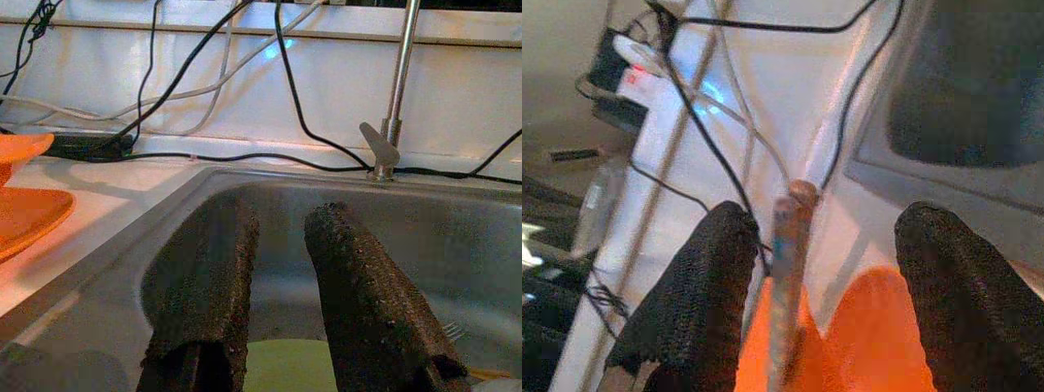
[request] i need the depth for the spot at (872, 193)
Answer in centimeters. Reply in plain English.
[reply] About 35.4 cm.
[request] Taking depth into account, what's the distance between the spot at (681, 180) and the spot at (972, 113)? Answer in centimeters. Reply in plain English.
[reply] ~34.4 cm
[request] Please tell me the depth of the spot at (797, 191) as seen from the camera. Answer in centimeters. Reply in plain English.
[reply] Roughly 10.5 cm from the viewpoint.
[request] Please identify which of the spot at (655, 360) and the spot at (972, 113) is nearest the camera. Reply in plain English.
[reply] It's the spot at (655, 360).
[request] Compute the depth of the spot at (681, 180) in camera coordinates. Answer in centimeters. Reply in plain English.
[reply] About 52.6 cm from the camera.
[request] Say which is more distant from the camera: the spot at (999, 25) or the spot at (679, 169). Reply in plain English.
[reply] Probably the spot at (679, 169).
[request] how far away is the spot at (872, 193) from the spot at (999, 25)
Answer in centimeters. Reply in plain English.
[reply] About 24.1 cm.
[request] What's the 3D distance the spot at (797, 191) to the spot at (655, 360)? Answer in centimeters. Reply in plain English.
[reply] Estimated: 5.6 cm.
